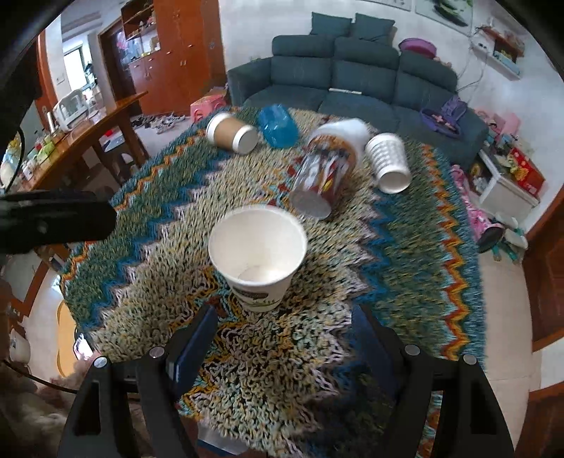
Prompt: The surface at <218, 301> further away than the surface at <184, 363>?
Response: yes

Prompt: Please verify whether the lens is less than 3500 millimeters from the surface at <168, 111>.
Response: yes

Prompt: Please estimate how far the surface at <168, 111> lies from the surface at <164, 105>.
Response: about 112 millimeters

Prompt: If I'm looking through this camera, how far away is the surface at <222, 408>?
Response: about 154 millimeters

Prompt: Please compute the straight-line distance between the surface at <365, 282> and the surface at <184, 363>.
Response: about 204 millimeters

Prompt: What's the range from the camera to the surface at <365, 282>?
Response: about 229 millimeters

Prompt: Check which of the surface at <164, 105> and the surface at <275, 301> is farther from the camera.
Response: the surface at <164, 105>

